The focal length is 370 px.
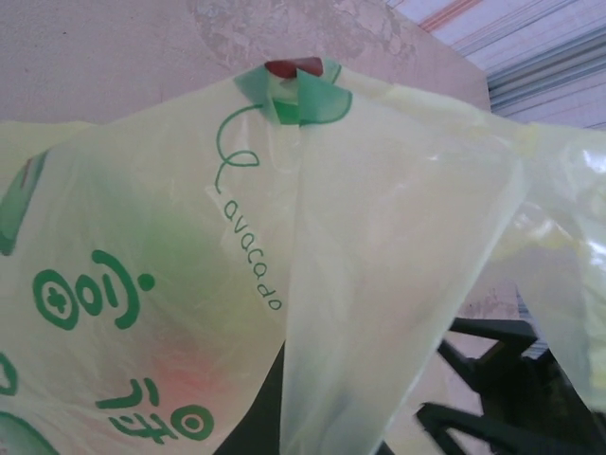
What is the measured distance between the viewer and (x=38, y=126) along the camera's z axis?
235 millimetres

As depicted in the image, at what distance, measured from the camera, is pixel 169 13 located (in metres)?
0.308

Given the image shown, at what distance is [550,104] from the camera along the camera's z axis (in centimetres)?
71.6

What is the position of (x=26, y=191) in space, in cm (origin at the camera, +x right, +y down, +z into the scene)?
(-15.9, -1.9, 21.3)

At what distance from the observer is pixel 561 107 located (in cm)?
70.2

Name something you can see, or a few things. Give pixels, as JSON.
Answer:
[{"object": "bag", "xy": [379, 237]}]

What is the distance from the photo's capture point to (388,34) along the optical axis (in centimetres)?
53.3

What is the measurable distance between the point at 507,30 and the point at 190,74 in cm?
58.5

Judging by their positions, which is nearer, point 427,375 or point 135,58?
point 135,58

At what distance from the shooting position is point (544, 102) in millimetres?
723

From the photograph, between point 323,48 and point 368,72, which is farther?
point 368,72

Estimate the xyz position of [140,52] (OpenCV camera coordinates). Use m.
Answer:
(-0.124, -0.135, 0.287)

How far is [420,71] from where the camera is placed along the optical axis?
0.580 metres

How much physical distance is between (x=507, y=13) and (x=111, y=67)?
2.005ft

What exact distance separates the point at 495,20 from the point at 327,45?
1.158ft

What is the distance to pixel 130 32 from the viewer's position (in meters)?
0.284

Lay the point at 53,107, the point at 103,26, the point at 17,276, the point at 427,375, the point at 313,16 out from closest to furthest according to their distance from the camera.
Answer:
the point at 17,276
the point at 53,107
the point at 103,26
the point at 313,16
the point at 427,375

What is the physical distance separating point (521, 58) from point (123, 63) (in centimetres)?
74.1
